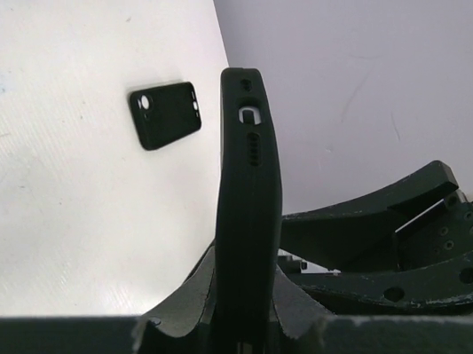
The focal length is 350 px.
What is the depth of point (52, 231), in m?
0.315
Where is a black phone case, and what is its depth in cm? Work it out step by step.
Position in the image: (165, 111)
Edges: (159, 87), (171, 142)
Span in pixels = sqrt((171 - 159)**2 + (142 - 87)**2) = 56 px
True span ~ 7.4 cm
Depth = focal length * true span / span in pixels = 350 * 7.4 / 56 = 46.2 cm
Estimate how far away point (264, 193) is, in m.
0.070
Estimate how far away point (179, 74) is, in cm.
52.6
